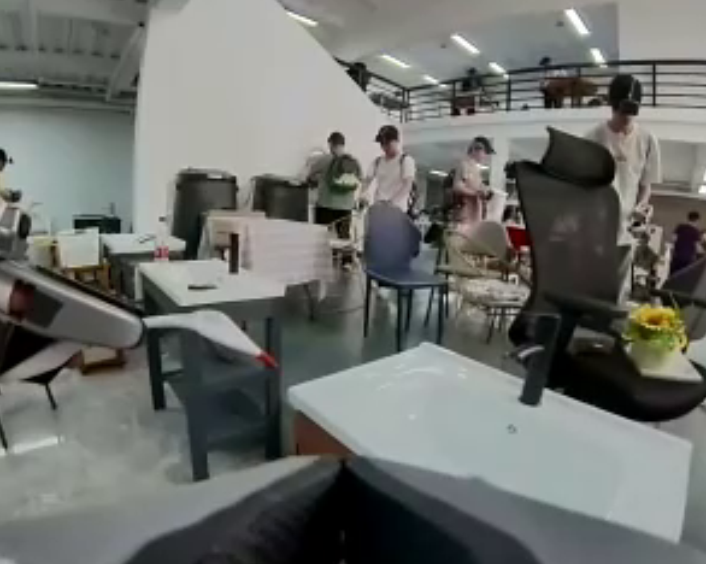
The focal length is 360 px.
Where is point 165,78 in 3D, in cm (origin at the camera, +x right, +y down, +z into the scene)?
(-158.0, -172.7, 262.6)

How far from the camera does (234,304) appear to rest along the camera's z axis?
4.165ft

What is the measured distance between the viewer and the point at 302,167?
14.573ft

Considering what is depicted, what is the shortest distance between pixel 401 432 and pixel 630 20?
745.1cm

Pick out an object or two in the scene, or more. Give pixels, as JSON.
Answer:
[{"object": "squeegee", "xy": [218, 331]}]

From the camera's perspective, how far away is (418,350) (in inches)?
34.68

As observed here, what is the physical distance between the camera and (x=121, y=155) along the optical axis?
16.463 ft

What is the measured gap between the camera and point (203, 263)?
69.30 inches

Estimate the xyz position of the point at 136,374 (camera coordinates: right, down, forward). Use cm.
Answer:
(-140.0, 60.3, 210.2)

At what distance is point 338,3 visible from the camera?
651.0 centimetres

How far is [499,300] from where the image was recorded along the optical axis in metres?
1.497

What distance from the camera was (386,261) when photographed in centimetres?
223.9

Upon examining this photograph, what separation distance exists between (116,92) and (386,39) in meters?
5.493

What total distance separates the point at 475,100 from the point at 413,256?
602.1 cm

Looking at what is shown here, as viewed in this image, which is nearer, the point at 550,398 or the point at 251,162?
the point at 550,398

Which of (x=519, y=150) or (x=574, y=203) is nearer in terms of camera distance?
(x=574, y=203)

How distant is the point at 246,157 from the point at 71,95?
11.021 feet

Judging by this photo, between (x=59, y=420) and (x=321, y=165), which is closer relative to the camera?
(x=59, y=420)
